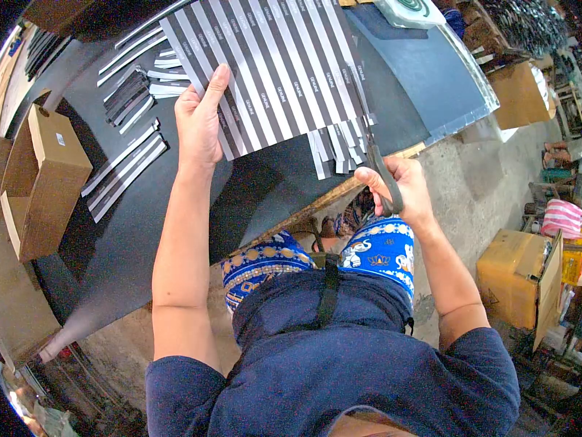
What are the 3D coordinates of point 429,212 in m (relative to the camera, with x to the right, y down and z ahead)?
(0.170, -0.007, 0.238)

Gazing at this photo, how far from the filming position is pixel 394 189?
0.739 feet

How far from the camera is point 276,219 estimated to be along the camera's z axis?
0.32 m

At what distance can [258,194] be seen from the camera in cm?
31.7

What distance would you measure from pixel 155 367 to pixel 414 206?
1.173 ft

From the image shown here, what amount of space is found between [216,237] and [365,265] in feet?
0.94

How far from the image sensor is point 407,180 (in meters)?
0.24

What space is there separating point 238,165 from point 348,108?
174mm

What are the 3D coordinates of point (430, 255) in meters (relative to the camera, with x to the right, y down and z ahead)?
(0.194, 0.053, 0.263)

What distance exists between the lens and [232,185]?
314 mm

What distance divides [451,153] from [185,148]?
153.4 cm

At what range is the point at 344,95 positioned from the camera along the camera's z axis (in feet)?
0.72

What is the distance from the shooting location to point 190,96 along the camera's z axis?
0.21 metres

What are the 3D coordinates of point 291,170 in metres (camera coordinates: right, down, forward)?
(0.001, -0.070, 0.320)

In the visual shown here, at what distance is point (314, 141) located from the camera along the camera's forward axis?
0.32 m

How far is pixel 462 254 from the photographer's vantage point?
122.4 cm
